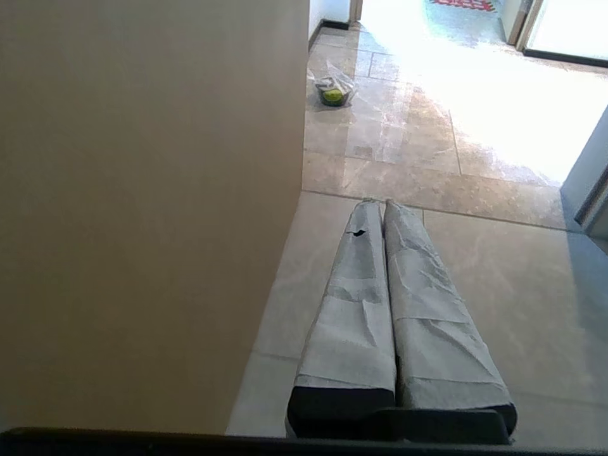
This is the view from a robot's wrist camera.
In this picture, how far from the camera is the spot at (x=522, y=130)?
About 177.7 centimeters.
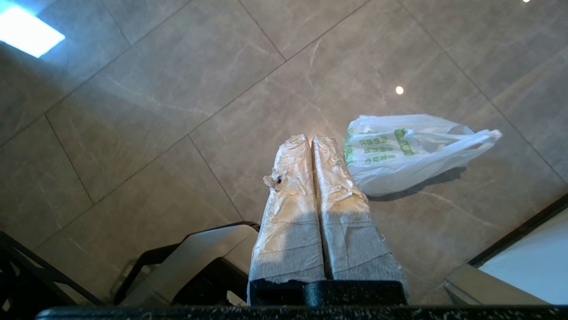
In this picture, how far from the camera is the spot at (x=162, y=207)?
About 93.0 centimeters.
